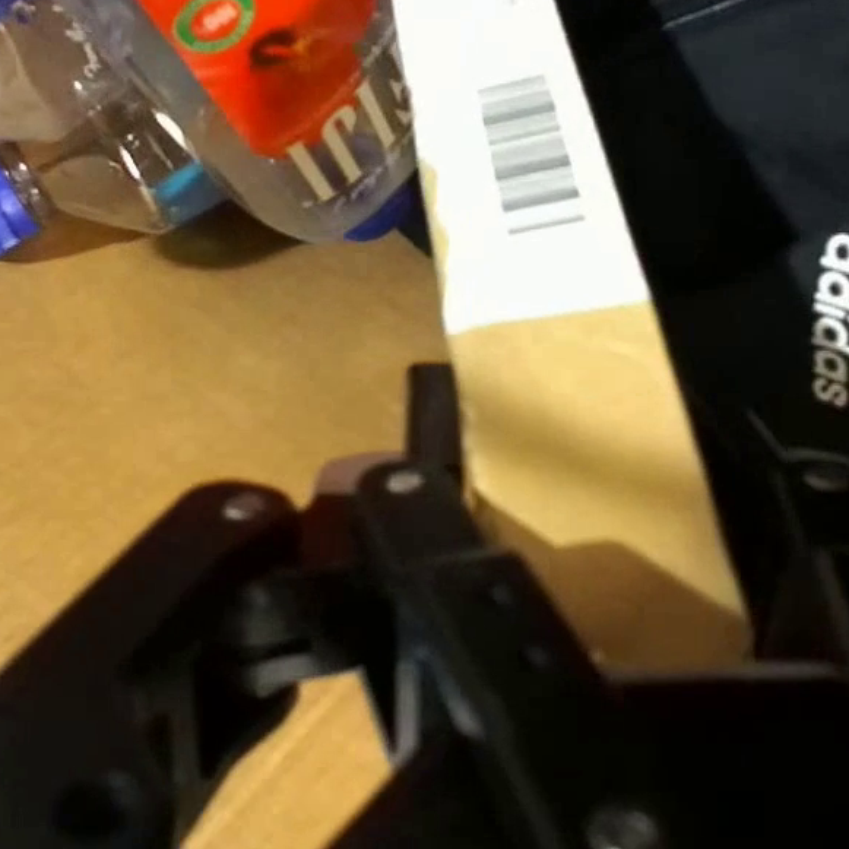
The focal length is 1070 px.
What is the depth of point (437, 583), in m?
0.100
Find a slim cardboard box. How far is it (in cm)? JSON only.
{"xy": [564, 392], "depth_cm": 14.3}
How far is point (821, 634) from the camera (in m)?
0.105
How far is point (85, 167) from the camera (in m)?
0.310
